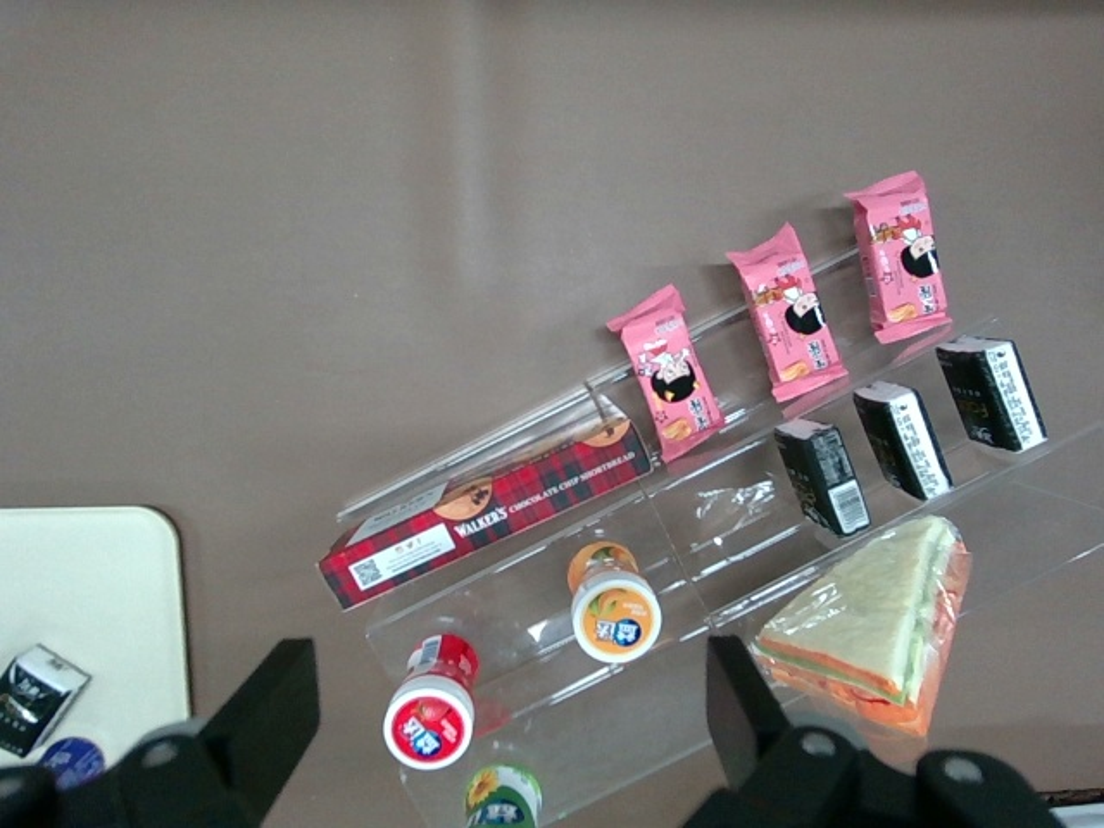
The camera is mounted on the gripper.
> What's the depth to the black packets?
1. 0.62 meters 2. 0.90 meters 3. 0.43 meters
3.
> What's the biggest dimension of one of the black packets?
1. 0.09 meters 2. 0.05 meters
1.
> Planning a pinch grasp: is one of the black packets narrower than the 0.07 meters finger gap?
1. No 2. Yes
2.
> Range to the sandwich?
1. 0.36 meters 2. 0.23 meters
1.
